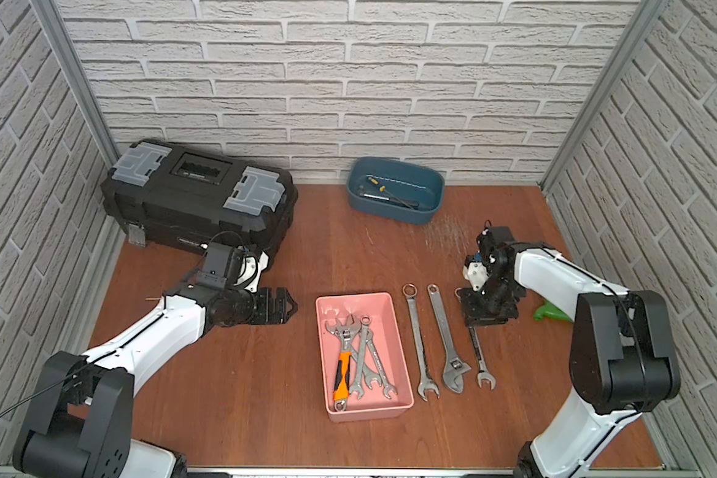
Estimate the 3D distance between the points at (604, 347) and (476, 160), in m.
0.78
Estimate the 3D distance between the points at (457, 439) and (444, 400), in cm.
7.0
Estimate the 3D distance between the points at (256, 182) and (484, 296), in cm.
52.3
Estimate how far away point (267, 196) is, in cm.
96.0
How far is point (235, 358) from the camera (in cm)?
91.6
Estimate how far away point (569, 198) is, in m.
1.18
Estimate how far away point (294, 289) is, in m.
1.01
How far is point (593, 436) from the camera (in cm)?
56.0
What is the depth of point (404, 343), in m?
0.94
